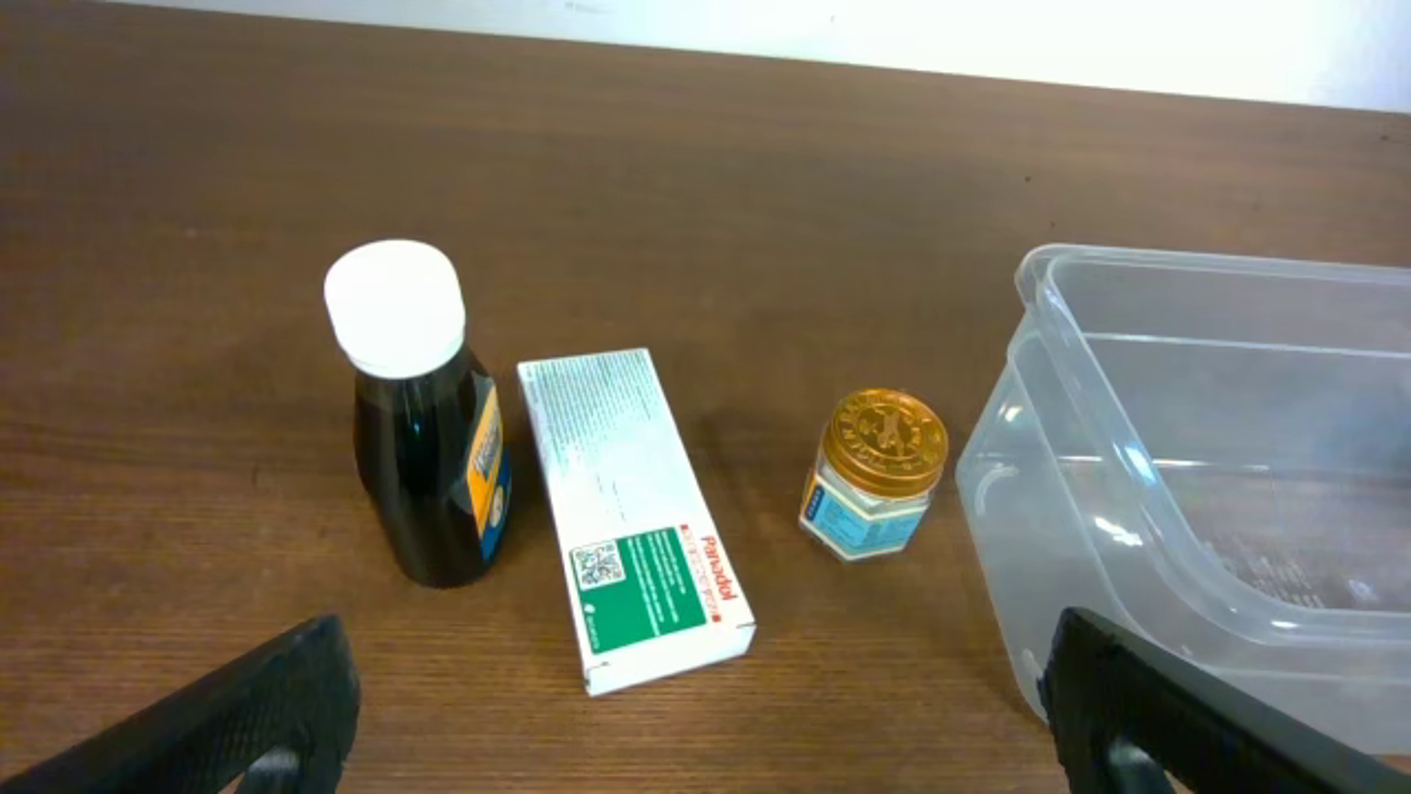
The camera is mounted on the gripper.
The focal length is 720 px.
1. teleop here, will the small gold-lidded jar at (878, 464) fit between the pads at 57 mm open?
yes
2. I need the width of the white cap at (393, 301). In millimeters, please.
Maybe 30 mm.
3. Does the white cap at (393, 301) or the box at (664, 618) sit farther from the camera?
It would be the box.
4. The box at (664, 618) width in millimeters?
I'd say 47 mm.
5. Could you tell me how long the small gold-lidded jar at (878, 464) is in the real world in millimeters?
Somewhere around 61 mm.
